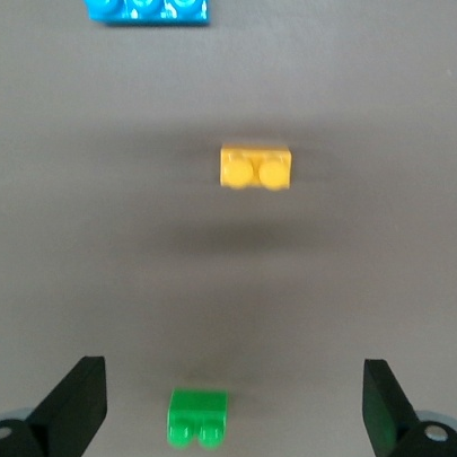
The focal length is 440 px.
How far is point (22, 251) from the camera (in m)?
0.43
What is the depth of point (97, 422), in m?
0.14
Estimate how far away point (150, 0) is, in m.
0.33
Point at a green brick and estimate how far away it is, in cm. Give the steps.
Position in the image: (196, 412)
Endpoints: (168, 418), (226, 421)
Apparent span = √((226 − 168)² + (421 − 418)²) = 58 px
Physical span ≈ 6.1 cm
Depth = focal length × physical span ÷ apparent span = 440 × 6.1 ÷ 58 = 46.3 cm
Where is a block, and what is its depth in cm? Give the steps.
Position in the image: (116, 0)
Endpoints: (84, 0), (207, 0)
Apparent span = 207 − 84 = 123 px
Physical span ≈ 9.3 cm
Depth = focal length × physical span ÷ apparent span = 440 × 9.3 ÷ 123 = 33.3 cm
